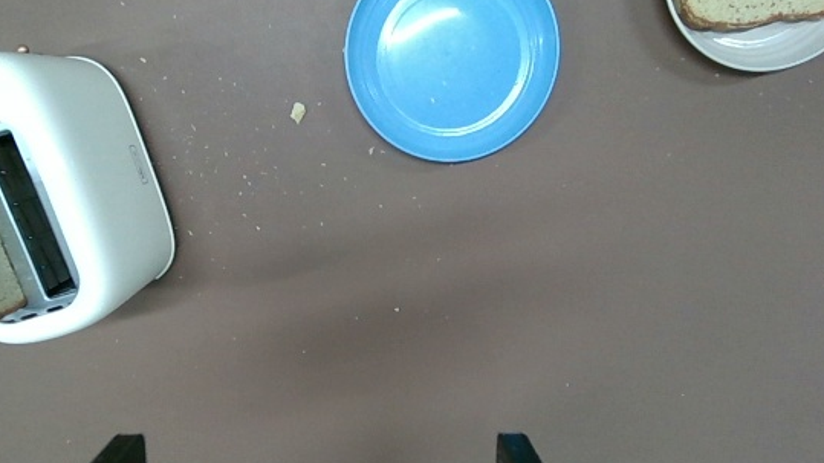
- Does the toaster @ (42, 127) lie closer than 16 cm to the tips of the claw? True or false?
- False.
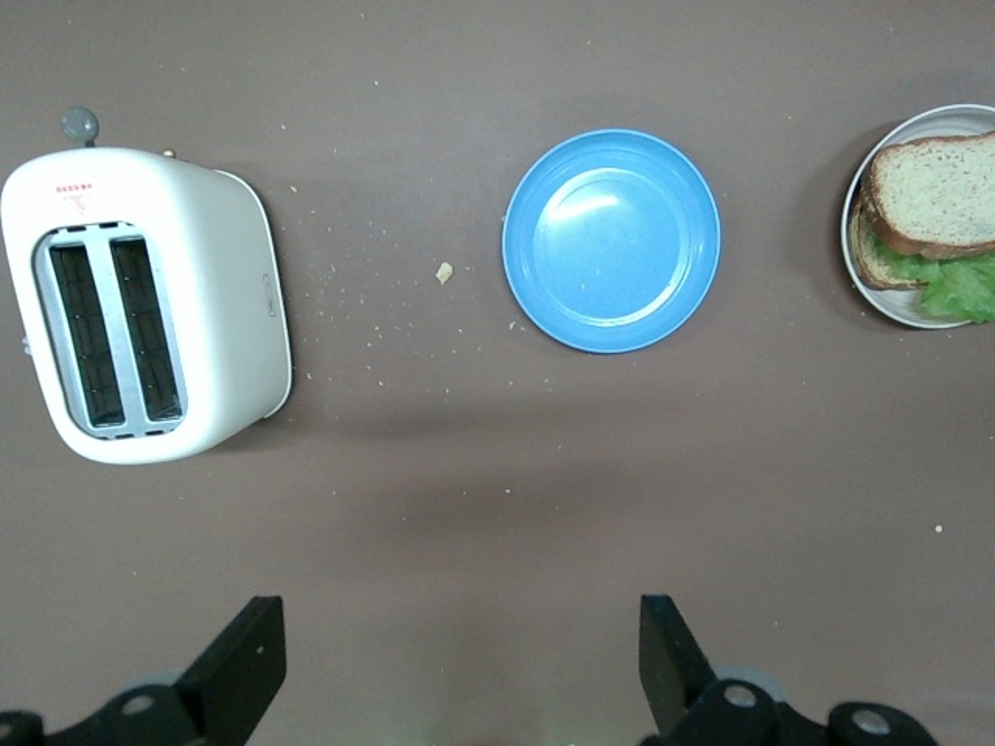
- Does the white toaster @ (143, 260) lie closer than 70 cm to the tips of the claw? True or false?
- True.
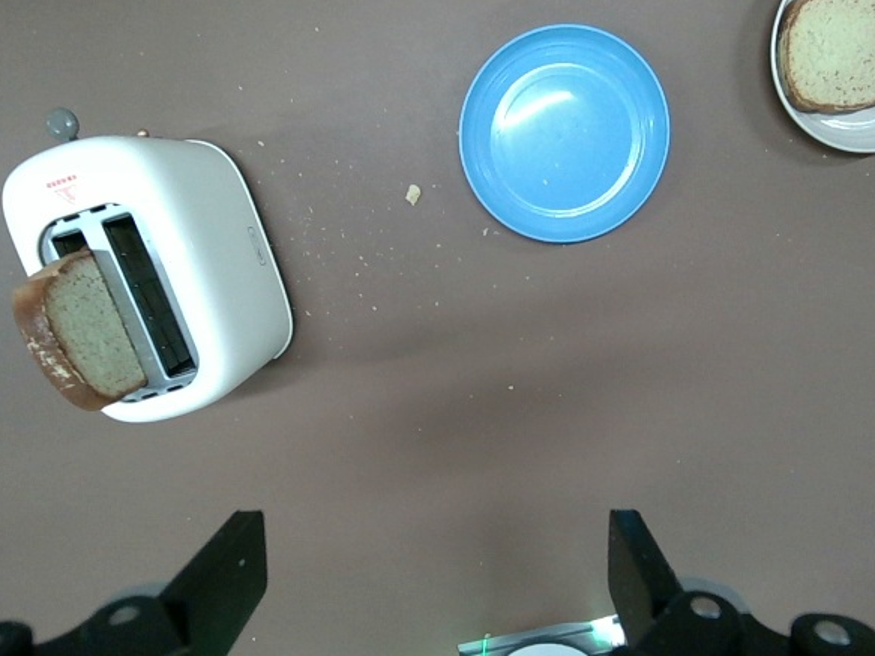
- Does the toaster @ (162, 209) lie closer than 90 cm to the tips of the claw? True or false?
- True.
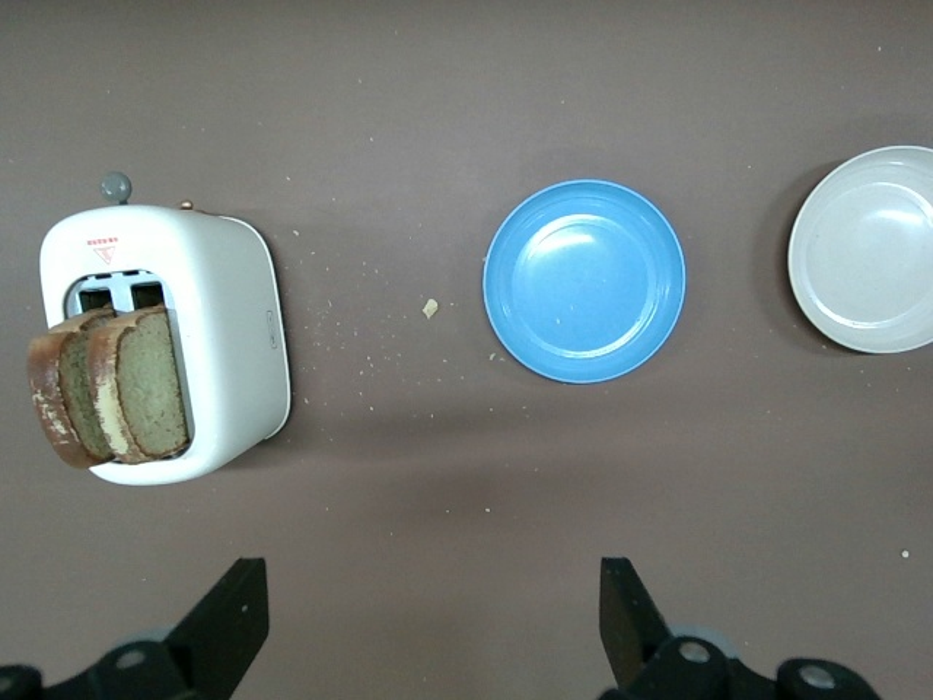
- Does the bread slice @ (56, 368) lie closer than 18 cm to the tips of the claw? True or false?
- False.
